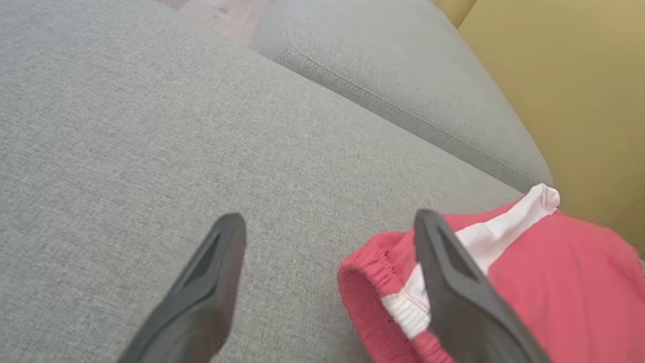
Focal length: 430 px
How far is it from the garment at column 556, row 293 over to pixel column 127, row 328? Give it in centimetres. Round it. Say it as you would aloud. twenty-five centimetres
How far is it from pixel column 152, row 156 over to pixel column 17, row 230? Give it in centimetres. Round it. Say it as you would aloud. eight centimetres
How far is it from pixel column 315, row 140 over to pixel column 427, row 233? Give it in centimetres. Round it. Say it as you would aloud. twenty-five centimetres
How far is it from pixel column 194, row 66 over to pixel column 288, row 245? Give it in centimetres. Round it. Say it as you would aloud. eighteen centimetres
Range to pixel column 152, row 156? Give it in centimetres. Round it. Say it as you would aloud. twenty-four centimetres
Of the garment at column 556, row 293 and pixel column 17, row 230, which is a longer way from the camera? the garment at column 556, row 293
